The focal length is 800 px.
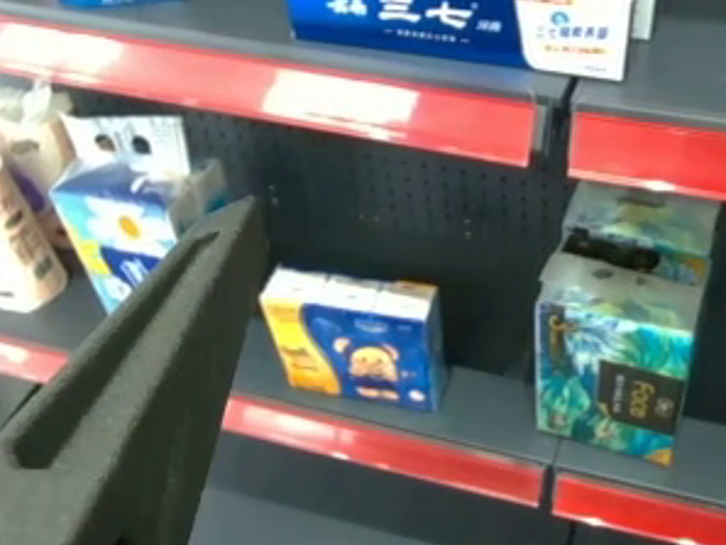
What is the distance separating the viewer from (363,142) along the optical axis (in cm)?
96.7

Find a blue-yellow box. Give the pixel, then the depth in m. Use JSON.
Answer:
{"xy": [355, 340], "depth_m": 0.760}

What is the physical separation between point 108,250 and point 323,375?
24.4 cm

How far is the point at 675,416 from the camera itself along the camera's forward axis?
2.190ft

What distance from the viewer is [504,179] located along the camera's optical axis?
90.8 cm

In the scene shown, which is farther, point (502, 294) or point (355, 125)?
point (502, 294)

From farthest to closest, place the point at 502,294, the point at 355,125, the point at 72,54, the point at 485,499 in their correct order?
the point at 485,499, the point at 502,294, the point at 72,54, the point at 355,125

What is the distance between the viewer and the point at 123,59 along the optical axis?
59.4cm

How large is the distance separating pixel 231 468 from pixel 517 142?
2.843 feet

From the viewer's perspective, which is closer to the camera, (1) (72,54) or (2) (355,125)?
(2) (355,125)

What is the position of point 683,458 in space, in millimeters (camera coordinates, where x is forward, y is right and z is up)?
(728, 306, -179)

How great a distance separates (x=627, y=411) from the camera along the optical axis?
0.691 metres

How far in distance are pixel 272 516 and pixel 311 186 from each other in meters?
0.464

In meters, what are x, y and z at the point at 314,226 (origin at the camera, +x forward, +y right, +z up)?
(1.034, -0.054, 0.058)

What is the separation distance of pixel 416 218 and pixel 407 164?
76 millimetres

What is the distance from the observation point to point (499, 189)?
91.9 centimetres

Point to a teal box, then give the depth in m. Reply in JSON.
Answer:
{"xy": [622, 338], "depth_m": 0.630}

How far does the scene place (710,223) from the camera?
0.688m

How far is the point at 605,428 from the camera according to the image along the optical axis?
723 millimetres
